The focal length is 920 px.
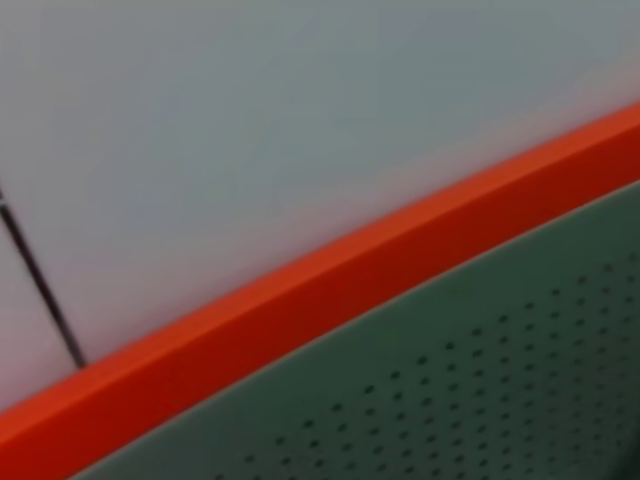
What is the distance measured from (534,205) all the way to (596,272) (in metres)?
0.04

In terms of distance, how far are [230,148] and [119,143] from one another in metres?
0.03

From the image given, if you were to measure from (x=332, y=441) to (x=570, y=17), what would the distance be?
5.61 inches

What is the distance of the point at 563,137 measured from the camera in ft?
0.90

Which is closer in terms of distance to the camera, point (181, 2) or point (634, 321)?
point (181, 2)

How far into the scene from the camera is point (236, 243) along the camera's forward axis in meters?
0.24

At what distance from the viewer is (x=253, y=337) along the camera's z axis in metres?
0.25

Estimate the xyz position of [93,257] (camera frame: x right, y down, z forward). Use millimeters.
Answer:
(-54, 4, 226)

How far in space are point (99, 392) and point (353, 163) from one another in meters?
0.09

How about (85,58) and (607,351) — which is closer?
(85,58)

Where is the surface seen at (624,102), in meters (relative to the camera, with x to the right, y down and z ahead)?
(0.093, -0.042, 0.282)

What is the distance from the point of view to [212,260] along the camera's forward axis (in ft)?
0.80

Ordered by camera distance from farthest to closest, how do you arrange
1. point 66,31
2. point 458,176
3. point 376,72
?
1. point 458,176
2. point 376,72
3. point 66,31

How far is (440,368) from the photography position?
0.29m

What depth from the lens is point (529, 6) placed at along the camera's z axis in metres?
0.24

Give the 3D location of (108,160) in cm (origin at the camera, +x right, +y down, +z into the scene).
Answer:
(-4.8, -1.8, 21.3)

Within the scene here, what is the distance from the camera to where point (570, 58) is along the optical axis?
0.26m

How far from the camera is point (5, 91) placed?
0.638ft

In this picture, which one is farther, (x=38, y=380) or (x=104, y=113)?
(x=38, y=380)

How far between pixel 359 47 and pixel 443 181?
55 mm

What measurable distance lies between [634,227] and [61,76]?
7.34 inches

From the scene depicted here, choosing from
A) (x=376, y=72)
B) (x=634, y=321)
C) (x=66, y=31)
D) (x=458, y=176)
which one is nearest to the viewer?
(x=66, y=31)

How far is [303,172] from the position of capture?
0.787 ft
